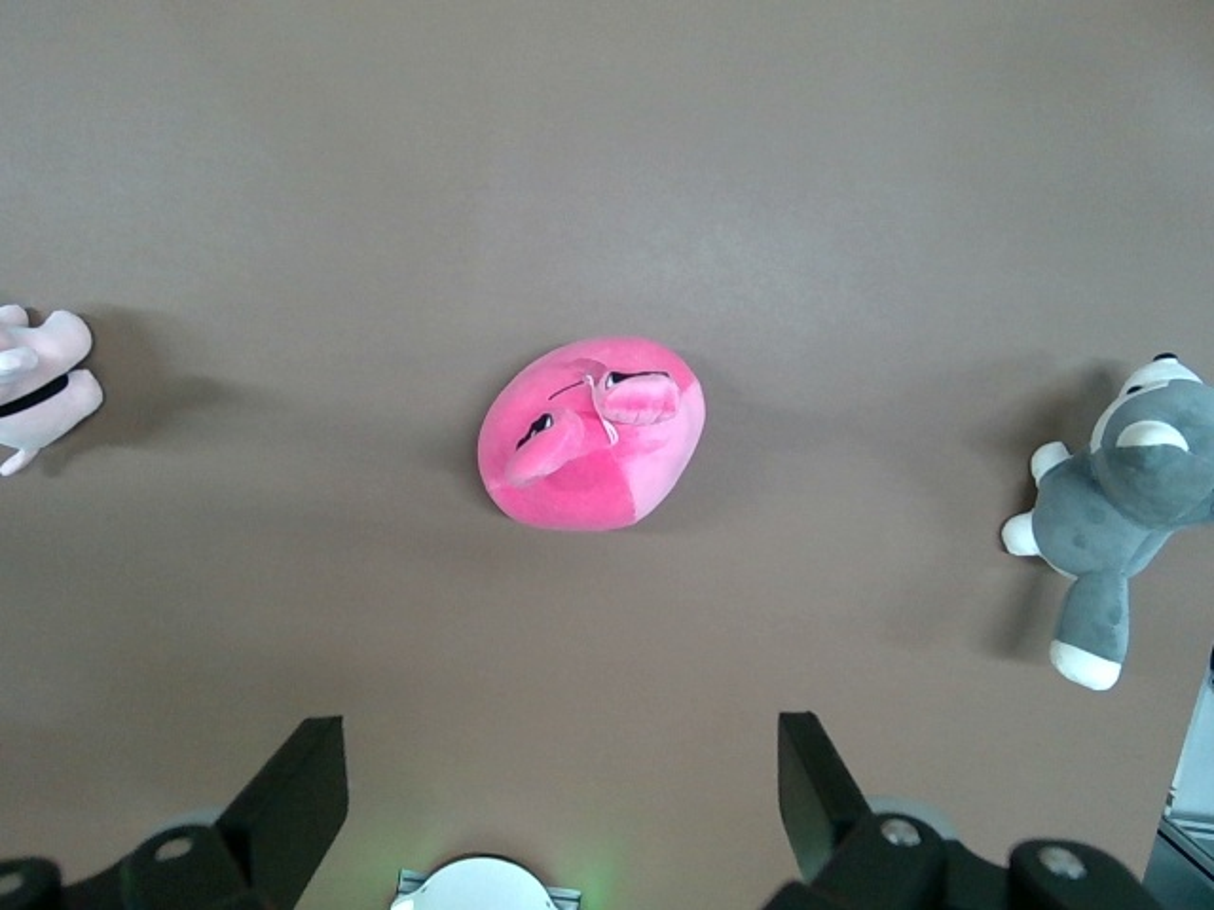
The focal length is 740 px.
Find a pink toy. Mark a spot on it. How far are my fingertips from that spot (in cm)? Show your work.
Where the fingertips would meet: pixel (563, 725), depth ≈ 16.4 cm
Pink toy: pixel (592, 431), depth ≈ 51.6 cm
Forward = object depth - fingertip depth = 51.6 - 16.4 = 35.2 cm
Right of the fingertips ≈ -0.2 cm
Down from the fingertips ≈ -7.9 cm
Straight-line distance = √(forward² + right² + down²) = √(35.2² + (-0.2)² + (-7.9)²) = 36.1 cm
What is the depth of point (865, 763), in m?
0.73
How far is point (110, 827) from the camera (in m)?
0.72
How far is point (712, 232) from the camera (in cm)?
64.3
